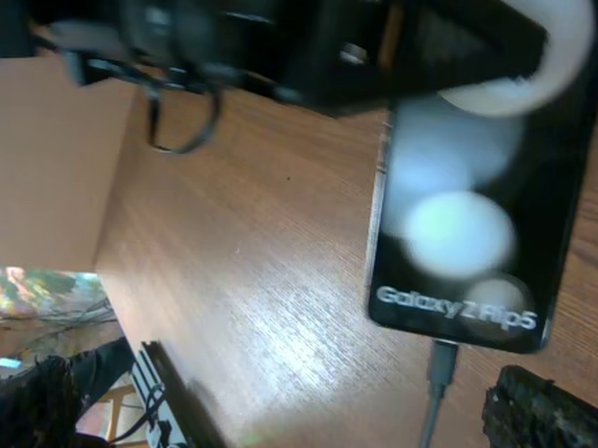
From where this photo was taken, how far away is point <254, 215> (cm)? 45.3
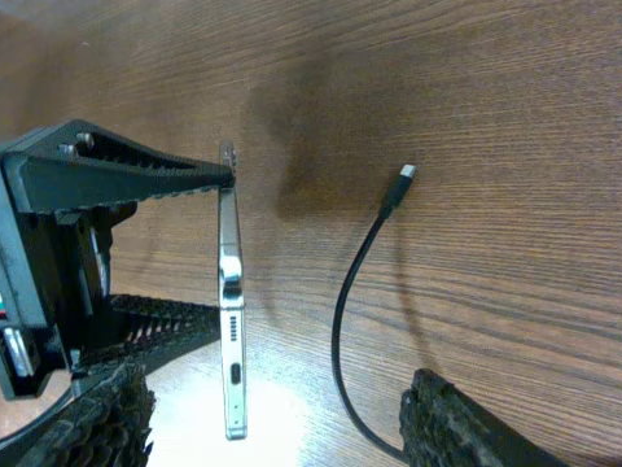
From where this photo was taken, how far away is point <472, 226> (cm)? 21.9
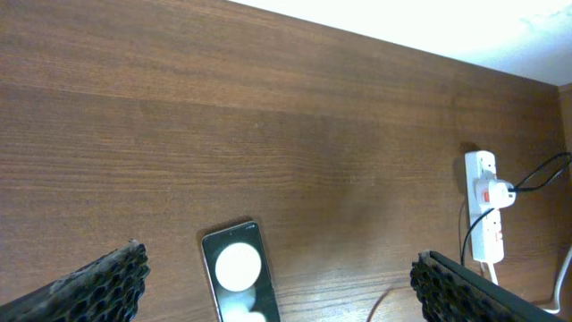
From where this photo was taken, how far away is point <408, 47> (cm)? 52.9
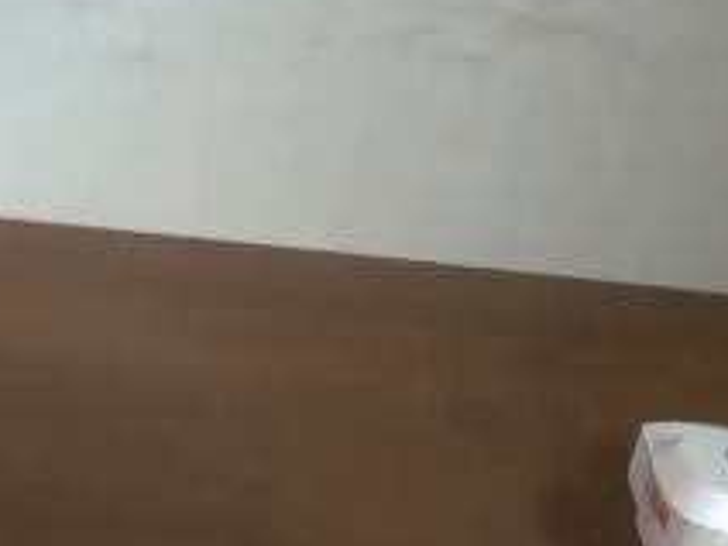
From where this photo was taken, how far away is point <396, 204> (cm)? 62.6
